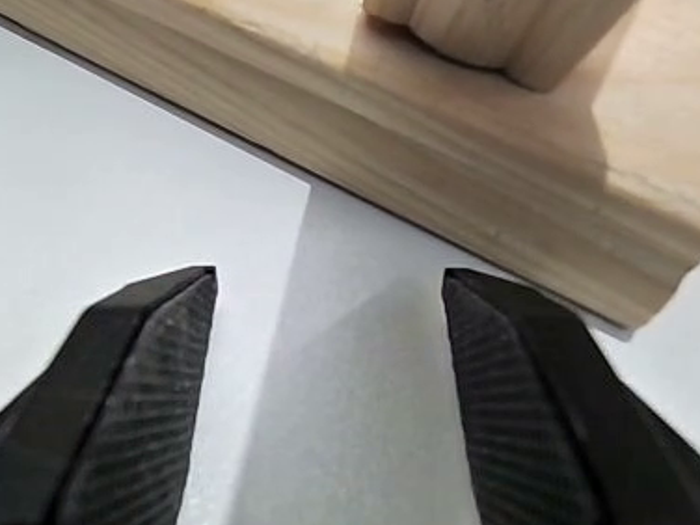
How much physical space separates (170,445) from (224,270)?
0.143 ft

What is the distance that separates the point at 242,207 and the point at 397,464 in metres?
0.062

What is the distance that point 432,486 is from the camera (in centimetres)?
9.0

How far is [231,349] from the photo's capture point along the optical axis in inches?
3.98

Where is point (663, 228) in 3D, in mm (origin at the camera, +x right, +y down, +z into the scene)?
(50, -5, 91)

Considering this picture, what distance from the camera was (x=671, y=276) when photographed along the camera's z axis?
0.096 meters

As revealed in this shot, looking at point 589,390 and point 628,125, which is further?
point 628,125

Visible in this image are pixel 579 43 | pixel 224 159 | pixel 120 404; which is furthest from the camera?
pixel 224 159

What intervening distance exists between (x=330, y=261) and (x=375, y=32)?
4.5cm

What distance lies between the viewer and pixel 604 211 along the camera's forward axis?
0.308 feet

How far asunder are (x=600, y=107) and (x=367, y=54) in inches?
1.64

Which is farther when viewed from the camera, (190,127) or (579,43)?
(190,127)

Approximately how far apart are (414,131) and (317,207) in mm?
30

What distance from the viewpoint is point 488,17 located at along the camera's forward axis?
9.4 cm

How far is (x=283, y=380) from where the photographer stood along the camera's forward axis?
9.9 cm

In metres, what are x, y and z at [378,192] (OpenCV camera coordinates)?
(0.006, -0.015, 0.119)

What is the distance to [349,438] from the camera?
93 millimetres

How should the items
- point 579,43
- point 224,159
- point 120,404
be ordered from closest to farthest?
1. point 120,404
2. point 579,43
3. point 224,159

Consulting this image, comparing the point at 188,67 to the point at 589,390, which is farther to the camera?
the point at 188,67

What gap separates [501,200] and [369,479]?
5.4 centimetres

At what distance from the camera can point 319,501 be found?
8.7 cm

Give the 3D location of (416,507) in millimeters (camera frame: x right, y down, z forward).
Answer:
(10, 38, 88)

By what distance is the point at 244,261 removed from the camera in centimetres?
11.3
